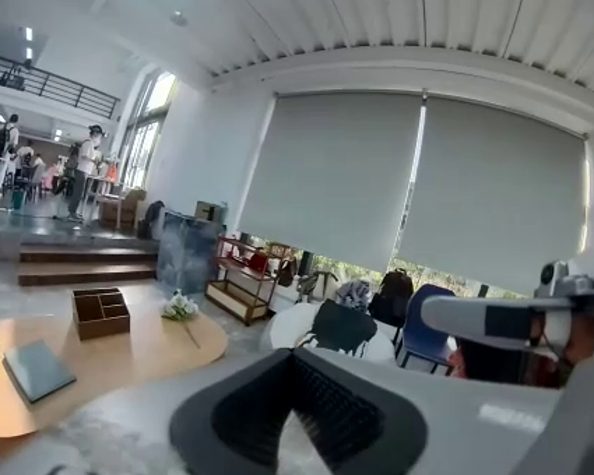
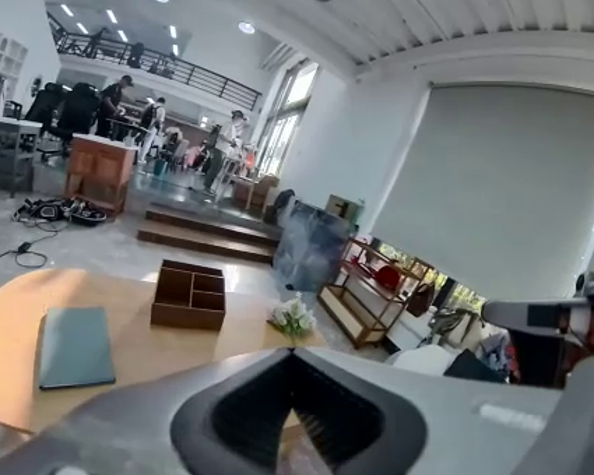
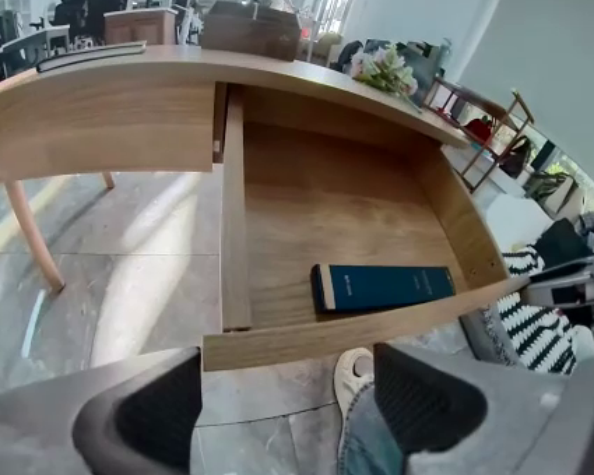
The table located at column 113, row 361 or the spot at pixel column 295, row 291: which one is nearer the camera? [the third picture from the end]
The table located at column 113, row 361, it seems.

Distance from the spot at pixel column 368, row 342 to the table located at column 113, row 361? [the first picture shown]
Roughly 4.9 feet.

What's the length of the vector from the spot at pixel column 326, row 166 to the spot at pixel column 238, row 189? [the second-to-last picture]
Around 5.4 feet, point to point.

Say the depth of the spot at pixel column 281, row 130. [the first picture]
It's roughly 7.6 feet from the lens.

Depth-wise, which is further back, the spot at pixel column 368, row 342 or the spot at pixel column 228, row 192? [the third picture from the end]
The spot at pixel column 228, row 192 sits farther back.

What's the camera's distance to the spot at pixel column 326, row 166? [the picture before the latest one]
Around 8.9 feet.

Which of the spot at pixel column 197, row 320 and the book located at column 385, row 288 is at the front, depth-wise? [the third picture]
The closer one is the book located at column 385, row 288.

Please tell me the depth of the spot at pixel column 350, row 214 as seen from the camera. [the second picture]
It's about 6.9 feet away.

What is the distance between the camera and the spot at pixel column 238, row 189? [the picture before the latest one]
I'd say 11.6 feet.

